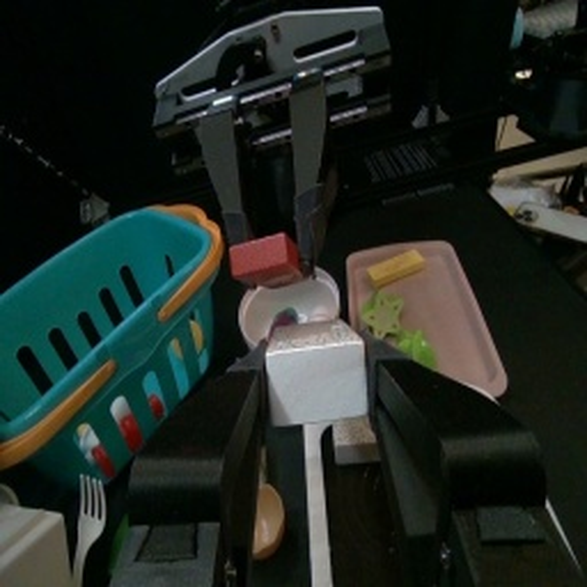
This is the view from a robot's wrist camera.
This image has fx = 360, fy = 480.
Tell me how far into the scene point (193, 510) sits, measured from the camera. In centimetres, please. ~7.0 cm
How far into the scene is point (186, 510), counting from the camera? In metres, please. ~0.070 m
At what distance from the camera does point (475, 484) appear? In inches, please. ~2.8 in
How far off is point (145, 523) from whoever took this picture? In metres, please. ~0.071 m
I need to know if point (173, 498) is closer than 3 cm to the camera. no
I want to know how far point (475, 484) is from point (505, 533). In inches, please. ~0.3 in
